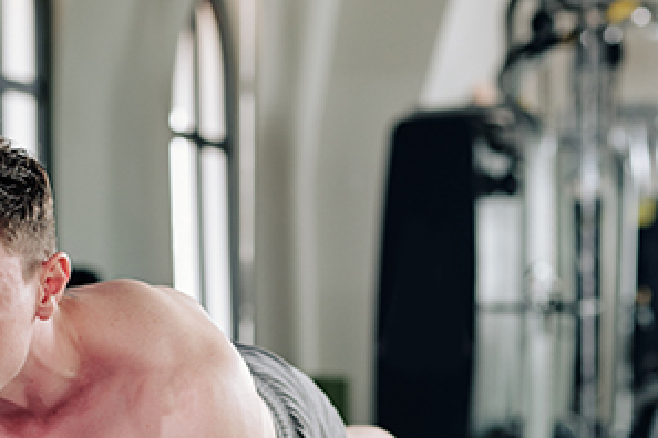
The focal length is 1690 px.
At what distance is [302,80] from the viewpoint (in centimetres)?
771

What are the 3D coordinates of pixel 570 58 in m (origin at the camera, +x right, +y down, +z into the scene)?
(1.00, -0.66, 7.10)

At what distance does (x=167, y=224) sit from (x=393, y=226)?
1071 millimetres

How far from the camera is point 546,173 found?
7.07 metres

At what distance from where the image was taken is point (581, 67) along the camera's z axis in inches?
279

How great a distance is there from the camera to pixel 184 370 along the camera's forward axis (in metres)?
2.02

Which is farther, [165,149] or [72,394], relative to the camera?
[165,149]

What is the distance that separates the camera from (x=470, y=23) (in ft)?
24.2

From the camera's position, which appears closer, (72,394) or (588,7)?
(72,394)

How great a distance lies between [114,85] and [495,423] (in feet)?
6.89

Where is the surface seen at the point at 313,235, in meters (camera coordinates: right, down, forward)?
(-0.07, 0.07, 7.52)

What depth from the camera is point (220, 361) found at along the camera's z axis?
2.06 meters

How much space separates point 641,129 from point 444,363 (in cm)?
125

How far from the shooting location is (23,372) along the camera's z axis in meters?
1.99

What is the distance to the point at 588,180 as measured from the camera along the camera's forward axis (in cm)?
705

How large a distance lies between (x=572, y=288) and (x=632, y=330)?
300 millimetres

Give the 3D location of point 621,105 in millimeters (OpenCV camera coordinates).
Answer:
(1201, -467, 7060)

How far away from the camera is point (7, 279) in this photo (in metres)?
1.80

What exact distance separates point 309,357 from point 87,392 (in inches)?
214

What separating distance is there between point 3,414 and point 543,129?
5242 millimetres
